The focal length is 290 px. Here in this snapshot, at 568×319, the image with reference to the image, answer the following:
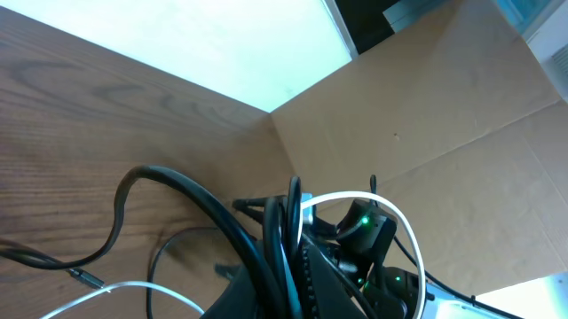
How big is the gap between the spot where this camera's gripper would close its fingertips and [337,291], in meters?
0.033

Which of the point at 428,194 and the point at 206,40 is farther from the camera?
the point at 428,194

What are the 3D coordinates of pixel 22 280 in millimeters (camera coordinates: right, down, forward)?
(-244, 112, 265)

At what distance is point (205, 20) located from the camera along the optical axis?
1.774 ft

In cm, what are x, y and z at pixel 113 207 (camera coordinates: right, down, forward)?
(-22.7, 6.3, 37.6)

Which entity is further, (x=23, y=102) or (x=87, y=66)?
(x=87, y=66)

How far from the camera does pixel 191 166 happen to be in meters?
0.554

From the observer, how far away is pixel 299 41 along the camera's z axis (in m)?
0.741

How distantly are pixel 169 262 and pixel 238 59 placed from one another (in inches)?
19.25

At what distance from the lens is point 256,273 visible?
0.227 ft

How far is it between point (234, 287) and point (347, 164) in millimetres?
932

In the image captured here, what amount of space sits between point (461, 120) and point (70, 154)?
0.930 meters

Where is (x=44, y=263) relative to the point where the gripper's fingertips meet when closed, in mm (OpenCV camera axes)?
(-240, 70, 190)

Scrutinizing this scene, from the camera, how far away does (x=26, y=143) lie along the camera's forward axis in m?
0.320

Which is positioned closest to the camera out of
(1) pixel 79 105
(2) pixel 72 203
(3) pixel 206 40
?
(2) pixel 72 203

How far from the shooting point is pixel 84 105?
0.409 meters

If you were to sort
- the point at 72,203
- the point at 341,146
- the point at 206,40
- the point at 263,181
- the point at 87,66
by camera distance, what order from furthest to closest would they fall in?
the point at 341,146, the point at 263,181, the point at 206,40, the point at 87,66, the point at 72,203

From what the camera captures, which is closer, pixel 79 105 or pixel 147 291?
pixel 147 291

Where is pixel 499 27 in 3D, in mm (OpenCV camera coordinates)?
(601, -373, 805)

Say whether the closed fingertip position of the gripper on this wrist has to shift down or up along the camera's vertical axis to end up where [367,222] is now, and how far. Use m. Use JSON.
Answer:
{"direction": "down", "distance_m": 0.050}

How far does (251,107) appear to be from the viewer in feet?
3.176

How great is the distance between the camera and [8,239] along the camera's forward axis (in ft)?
0.884

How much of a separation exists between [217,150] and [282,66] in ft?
1.068

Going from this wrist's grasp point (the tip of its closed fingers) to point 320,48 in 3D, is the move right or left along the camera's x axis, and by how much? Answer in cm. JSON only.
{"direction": "right", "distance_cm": 10.0}

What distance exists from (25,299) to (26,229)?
6.7cm

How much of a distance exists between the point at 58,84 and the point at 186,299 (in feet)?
1.136

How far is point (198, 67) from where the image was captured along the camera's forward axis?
66.3 centimetres
